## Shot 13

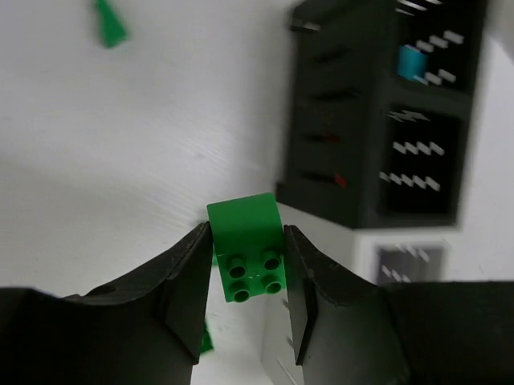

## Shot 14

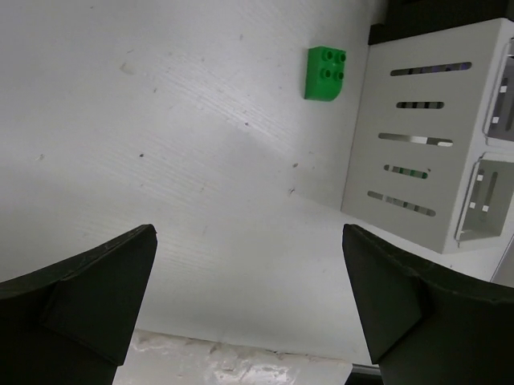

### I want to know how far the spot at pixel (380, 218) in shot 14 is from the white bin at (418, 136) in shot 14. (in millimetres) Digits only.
88

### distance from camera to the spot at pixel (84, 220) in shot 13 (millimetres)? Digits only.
262

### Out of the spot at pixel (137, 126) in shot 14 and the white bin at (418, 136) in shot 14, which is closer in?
spot at pixel (137, 126) in shot 14

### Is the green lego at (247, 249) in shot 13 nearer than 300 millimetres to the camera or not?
yes

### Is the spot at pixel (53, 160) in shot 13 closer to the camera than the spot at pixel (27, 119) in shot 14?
no

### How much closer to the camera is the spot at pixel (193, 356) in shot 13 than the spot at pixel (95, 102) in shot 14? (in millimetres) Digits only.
121

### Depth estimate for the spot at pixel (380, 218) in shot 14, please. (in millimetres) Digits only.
324

